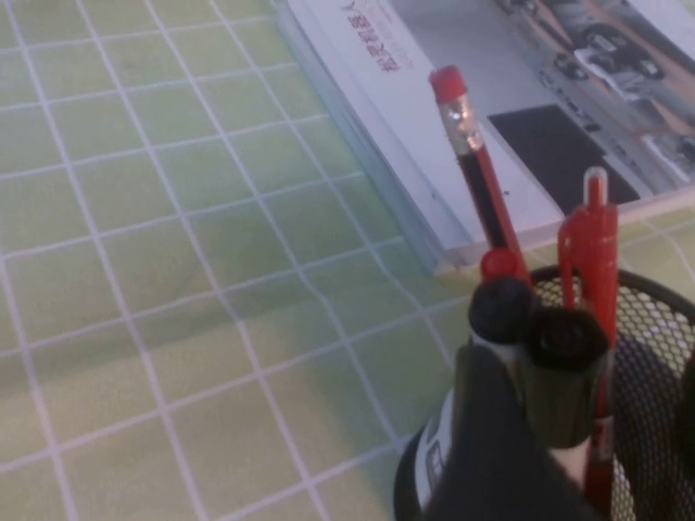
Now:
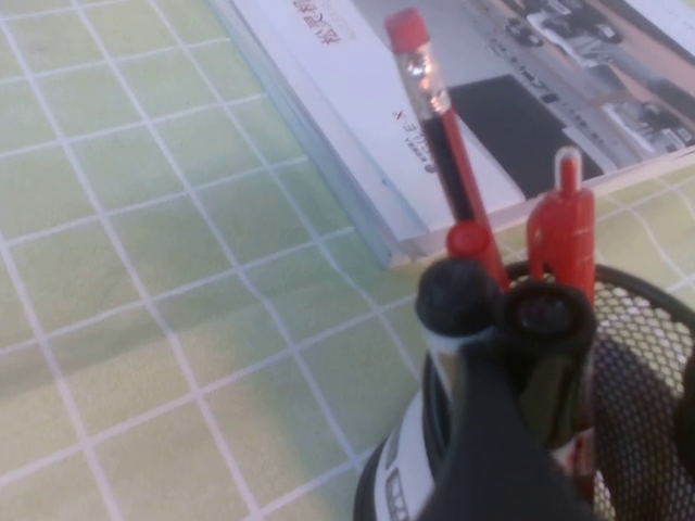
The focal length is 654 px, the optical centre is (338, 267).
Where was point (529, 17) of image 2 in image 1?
[576, 53]
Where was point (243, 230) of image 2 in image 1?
[304, 234]
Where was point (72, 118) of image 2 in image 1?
[157, 129]
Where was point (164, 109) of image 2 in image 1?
[237, 124]
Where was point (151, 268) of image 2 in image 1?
[222, 263]
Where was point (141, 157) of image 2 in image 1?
[216, 166]
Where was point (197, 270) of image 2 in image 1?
[262, 267]
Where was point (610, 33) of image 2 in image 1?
[653, 69]
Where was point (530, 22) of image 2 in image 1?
[577, 57]
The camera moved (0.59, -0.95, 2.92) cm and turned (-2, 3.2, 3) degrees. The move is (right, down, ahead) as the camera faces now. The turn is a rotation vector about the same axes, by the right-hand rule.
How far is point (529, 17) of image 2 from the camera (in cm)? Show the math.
Match in image 1: (576, 53)
Lens distortion: small
Without the rotation = (576, 53) rotated by (2, -3.2, -3) degrees = (526, 20)
Shift in x = 526 − 529 = -3 px, too small to triangulate
Depth by eye ≈ 38.9 cm
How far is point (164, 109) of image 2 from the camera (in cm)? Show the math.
Match in image 1: (237, 124)
Lens distortion: small
Without the rotation = (237, 124) rotated by (2, -3.2, -3) degrees = (190, 105)
Shift in x = 190 − 164 = 26 px
Pixels from centre = 190 − 338 = -148 px
Depth = (focal length × move right − pixels from centre × move ahead) / shift = (654 × 0.59 − (-148) × 2.92) / 26 = (385.86 − (-432.16)) / 26 = 818.02 / 26 = 31.5 cm
